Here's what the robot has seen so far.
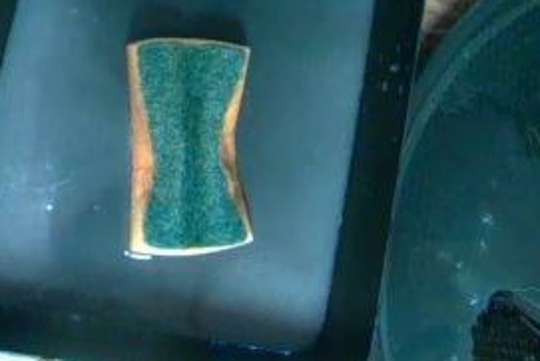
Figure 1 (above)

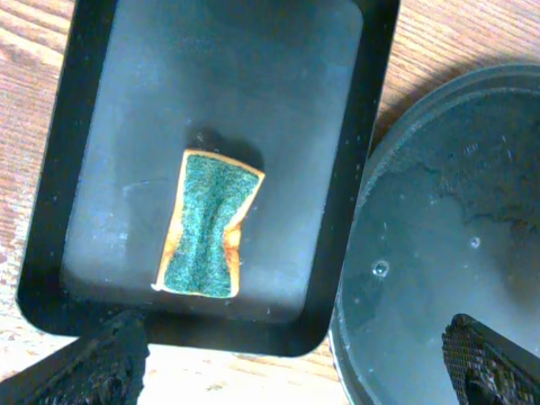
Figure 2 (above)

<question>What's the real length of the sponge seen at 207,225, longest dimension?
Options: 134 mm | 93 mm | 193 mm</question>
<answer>93 mm</answer>
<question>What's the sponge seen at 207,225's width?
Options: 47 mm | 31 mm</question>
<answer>47 mm</answer>
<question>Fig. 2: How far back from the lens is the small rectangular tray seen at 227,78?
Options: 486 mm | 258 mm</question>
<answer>258 mm</answer>
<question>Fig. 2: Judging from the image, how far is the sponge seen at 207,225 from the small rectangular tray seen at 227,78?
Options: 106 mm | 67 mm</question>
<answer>106 mm</answer>
